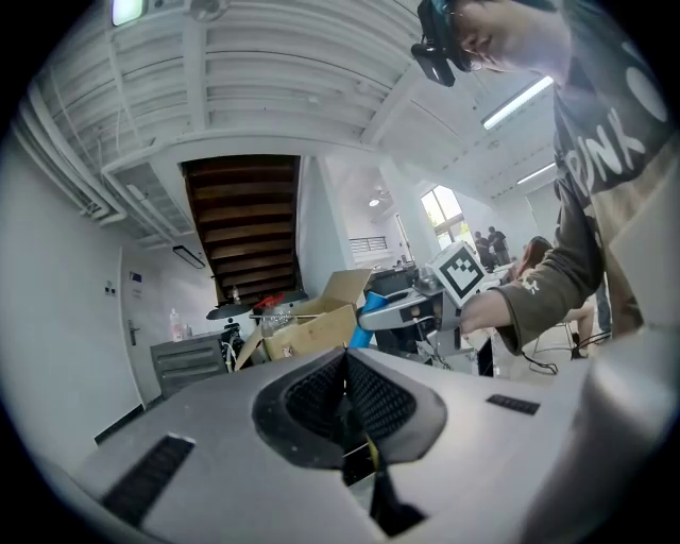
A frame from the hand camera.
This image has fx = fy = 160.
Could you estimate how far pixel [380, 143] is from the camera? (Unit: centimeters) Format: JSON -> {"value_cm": 167.0}
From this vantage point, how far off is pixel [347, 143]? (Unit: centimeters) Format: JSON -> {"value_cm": 142.4}
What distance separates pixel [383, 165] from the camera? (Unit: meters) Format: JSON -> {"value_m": 1.782}
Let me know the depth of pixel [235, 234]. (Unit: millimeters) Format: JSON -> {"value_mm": 1814}
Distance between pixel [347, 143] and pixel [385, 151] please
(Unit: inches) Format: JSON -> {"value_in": 21.7}
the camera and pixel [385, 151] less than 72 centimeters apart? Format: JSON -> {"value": false}
